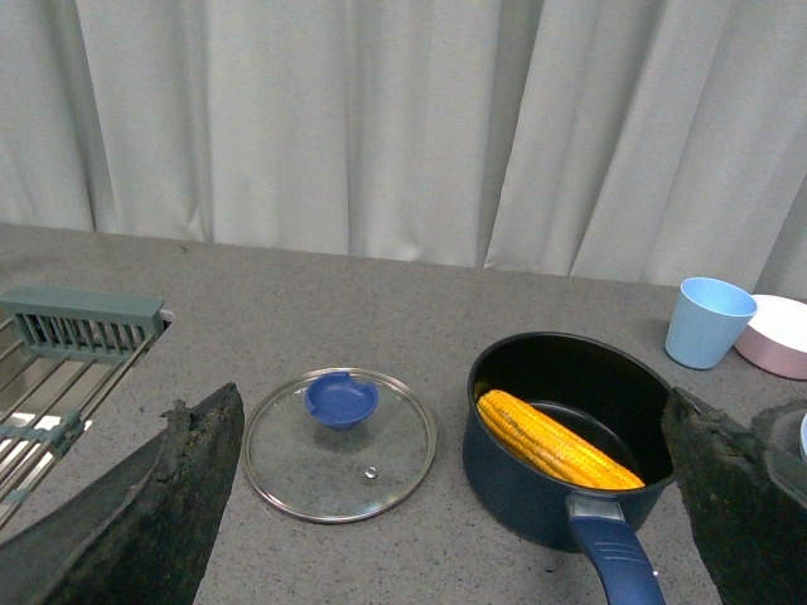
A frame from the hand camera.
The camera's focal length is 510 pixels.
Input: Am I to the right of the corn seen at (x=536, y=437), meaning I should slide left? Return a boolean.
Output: False
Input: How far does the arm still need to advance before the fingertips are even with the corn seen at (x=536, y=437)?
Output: About 19.5cm.
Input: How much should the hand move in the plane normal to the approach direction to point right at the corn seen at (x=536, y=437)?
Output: Right by 8.8cm, down by 19.9cm.
